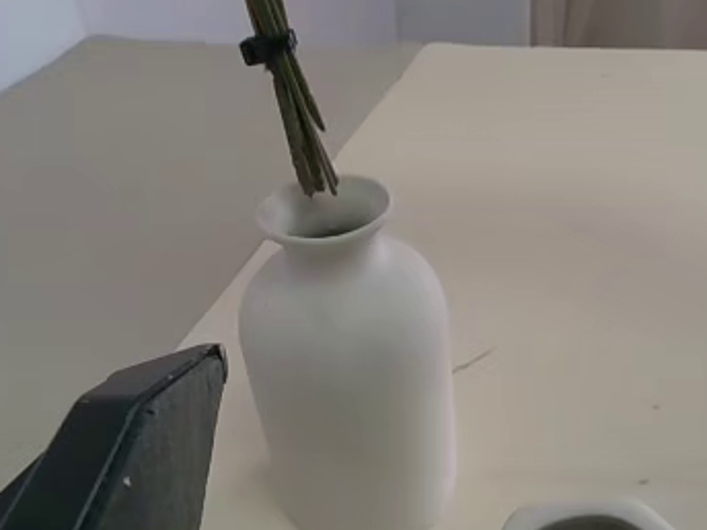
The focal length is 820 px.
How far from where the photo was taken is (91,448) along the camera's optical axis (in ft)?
0.232

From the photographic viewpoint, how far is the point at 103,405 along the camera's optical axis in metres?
0.077

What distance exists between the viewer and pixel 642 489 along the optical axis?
1.053ft

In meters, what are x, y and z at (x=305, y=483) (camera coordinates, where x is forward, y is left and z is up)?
(0.302, 0.018, -0.083)

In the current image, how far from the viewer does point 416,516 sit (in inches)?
12.46

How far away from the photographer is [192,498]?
89mm

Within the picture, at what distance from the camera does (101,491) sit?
0.066 metres

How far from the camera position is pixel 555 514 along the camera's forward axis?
0.520ft

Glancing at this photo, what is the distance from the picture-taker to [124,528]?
0.068 metres

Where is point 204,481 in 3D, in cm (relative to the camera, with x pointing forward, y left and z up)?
(9.4, 1.7, -2.5)

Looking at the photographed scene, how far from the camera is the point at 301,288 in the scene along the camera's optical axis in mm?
268
